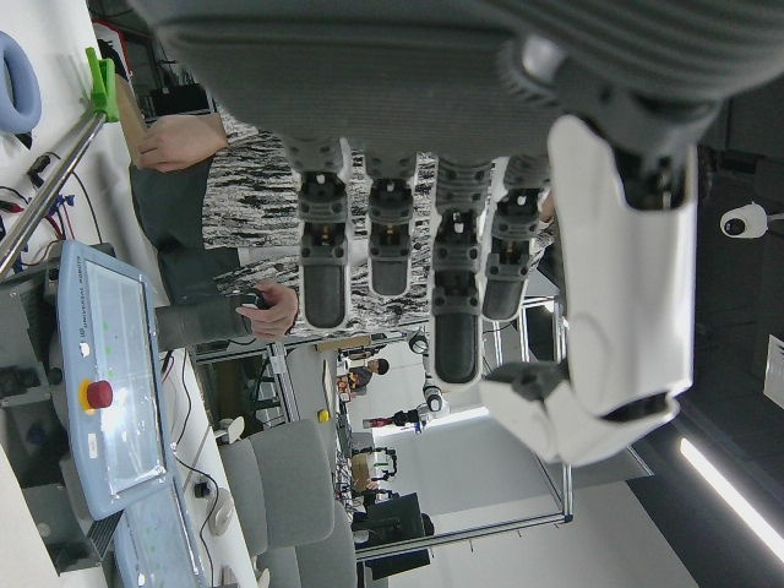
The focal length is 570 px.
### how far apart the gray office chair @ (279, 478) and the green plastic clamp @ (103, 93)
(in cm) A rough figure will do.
156

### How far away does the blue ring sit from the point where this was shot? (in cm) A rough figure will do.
58

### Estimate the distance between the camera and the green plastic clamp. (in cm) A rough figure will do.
93

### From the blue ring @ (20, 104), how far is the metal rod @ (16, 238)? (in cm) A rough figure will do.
14

